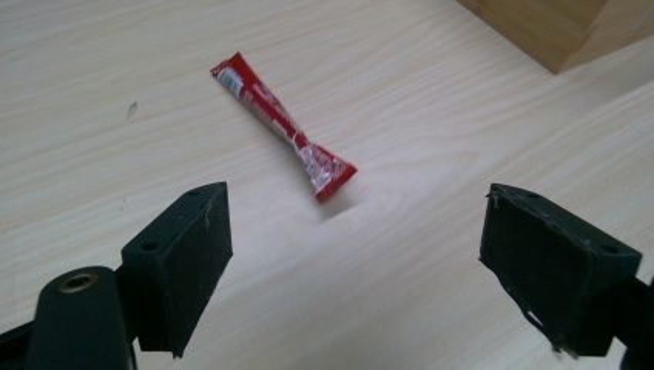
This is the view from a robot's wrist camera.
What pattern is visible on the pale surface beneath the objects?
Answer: Streaky wood grain
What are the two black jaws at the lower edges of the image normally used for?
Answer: Gripping and holding objects
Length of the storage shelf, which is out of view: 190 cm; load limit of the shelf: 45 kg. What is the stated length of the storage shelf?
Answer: The stated length of the storage shelf is 190 cm.
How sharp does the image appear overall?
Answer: Slightly soft and grainy
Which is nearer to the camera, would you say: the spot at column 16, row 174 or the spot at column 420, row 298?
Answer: The spot at column 420, row 298.
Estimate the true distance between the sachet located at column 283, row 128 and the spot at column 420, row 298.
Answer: ~12.6 cm.
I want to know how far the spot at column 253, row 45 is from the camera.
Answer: ~27.4 cm.
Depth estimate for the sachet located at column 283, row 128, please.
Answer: ~21.1 cm.
